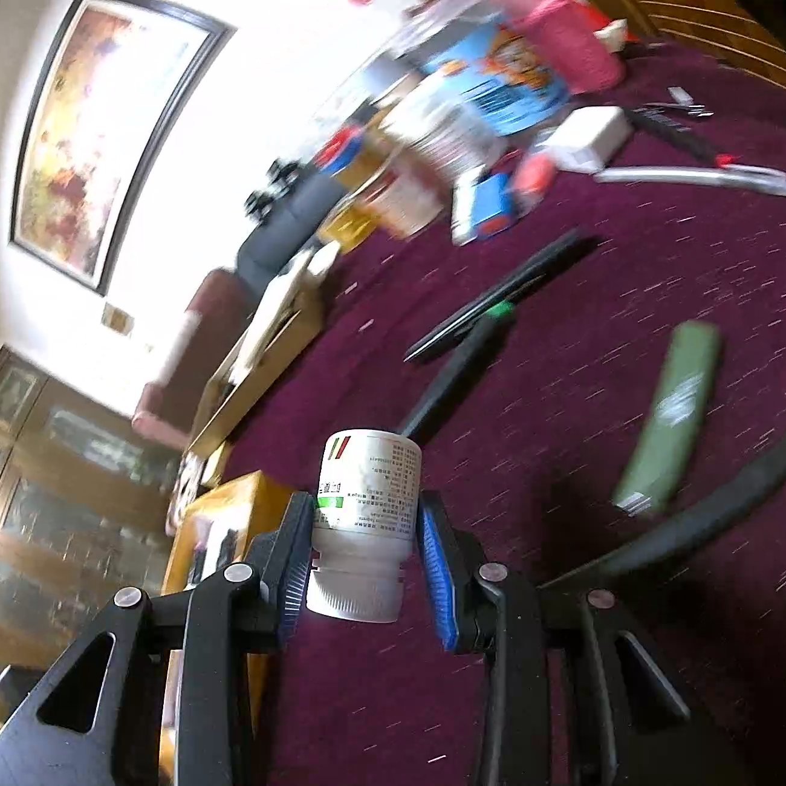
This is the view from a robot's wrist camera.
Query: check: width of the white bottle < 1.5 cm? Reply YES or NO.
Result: NO
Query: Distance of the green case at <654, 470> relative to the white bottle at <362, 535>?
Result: 10.3 cm
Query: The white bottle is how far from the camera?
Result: 9.8 cm
